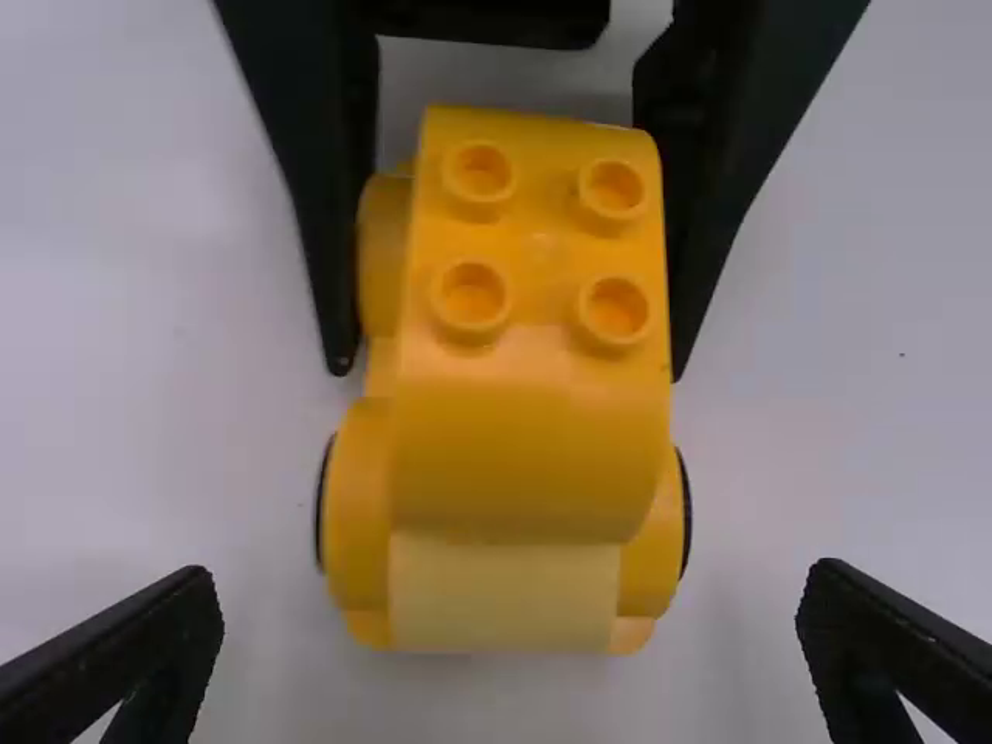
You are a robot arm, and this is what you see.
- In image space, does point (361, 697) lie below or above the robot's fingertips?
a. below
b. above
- a.
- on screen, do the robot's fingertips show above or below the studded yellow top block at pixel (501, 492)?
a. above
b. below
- b.
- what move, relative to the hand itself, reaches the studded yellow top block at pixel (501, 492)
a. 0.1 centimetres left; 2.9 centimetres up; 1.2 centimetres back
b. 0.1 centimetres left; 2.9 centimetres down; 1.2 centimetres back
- a.
